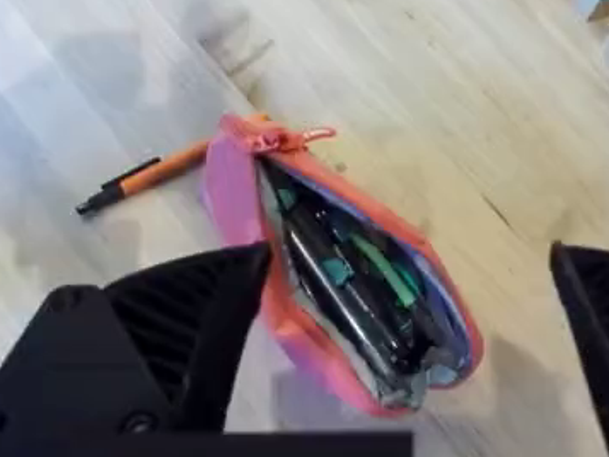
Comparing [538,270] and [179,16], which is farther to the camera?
[179,16]

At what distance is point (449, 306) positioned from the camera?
0.359 meters

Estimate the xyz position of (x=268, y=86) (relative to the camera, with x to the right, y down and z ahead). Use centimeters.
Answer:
(-2.6, -10.9, 48.3)

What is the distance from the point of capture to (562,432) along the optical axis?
16.08 inches

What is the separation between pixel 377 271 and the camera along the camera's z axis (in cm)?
41.7

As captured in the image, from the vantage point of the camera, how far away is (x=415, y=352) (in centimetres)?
40.3

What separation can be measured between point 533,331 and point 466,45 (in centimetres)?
23.0

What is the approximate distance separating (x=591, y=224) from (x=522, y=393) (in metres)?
0.135

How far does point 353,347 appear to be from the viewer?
39.2cm

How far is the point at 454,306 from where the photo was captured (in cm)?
35.2

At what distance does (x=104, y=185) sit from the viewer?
0.464 meters

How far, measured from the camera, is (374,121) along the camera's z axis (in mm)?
470

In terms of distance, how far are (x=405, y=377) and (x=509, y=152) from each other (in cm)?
18.8

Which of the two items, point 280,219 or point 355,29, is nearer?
point 280,219

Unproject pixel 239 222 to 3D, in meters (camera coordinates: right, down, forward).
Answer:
(-0.038, -0.004, 0.391)

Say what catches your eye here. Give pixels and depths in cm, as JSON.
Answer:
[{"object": "bag", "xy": [362, 304], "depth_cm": 40.7}]

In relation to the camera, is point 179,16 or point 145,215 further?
point 179,16

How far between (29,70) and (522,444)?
17.52 inches
